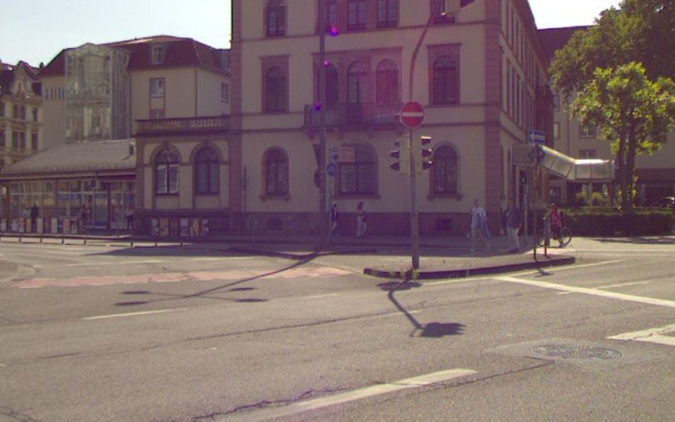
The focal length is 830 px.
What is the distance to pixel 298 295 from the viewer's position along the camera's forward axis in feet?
47.3

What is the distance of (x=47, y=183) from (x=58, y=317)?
5390 cm

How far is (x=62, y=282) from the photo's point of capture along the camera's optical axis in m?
18.0

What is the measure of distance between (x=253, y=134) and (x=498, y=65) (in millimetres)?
12744

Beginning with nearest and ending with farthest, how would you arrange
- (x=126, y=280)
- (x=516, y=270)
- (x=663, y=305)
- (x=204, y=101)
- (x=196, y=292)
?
(x=663, y=305)
(x=196, y=292)
(x=126, y=280)
(x=516, y=270)
(x=204, y=101)

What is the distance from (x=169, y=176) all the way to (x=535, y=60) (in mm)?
29950

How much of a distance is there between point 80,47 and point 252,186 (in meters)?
39.9

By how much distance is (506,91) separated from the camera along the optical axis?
42.6m

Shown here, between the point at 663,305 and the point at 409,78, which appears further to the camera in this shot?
the point at 409,78

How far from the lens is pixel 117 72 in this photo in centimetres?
7522

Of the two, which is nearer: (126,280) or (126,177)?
(126,280)

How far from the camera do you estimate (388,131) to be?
40.1 m

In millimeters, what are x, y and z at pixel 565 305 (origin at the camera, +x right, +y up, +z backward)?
(3258, -1294, -12104)

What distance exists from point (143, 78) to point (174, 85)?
3437 mm

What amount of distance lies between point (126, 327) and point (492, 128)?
99.1 feet

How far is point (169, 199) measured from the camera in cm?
4478

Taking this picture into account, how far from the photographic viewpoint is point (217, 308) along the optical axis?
12.5 m

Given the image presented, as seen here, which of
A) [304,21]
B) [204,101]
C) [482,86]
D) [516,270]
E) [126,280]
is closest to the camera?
[126,280]

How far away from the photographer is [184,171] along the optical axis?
44.3m

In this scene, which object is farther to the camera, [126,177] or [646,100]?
[126,177]

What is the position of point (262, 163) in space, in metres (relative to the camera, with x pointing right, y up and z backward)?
(-3.90, 2.33, -42.22)

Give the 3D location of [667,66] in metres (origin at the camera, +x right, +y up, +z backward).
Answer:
(20.10, 8.56, -51.41)

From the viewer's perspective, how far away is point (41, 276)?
788 inches
